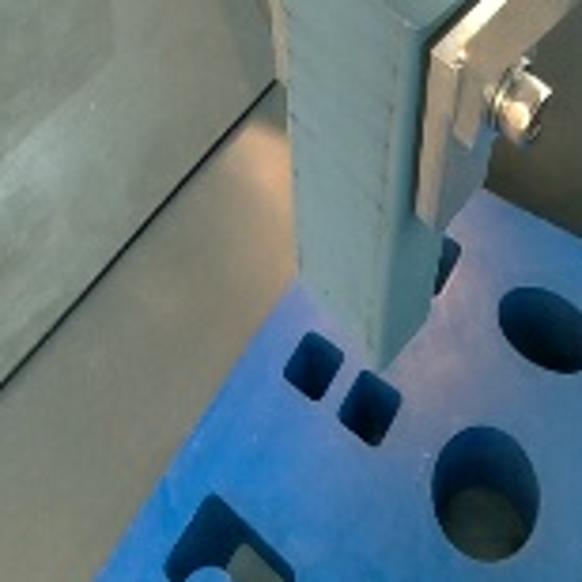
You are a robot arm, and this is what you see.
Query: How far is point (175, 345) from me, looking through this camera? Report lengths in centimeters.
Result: 37 centimeters
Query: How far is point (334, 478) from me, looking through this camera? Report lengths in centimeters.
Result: 26 centimeters
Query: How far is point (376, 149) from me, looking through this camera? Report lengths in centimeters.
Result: 14 centimeters
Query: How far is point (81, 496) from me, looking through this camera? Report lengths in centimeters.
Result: 34 centimeters
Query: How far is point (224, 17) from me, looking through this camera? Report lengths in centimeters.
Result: 45 centimeters
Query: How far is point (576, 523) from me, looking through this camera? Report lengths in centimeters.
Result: 22 centimeters
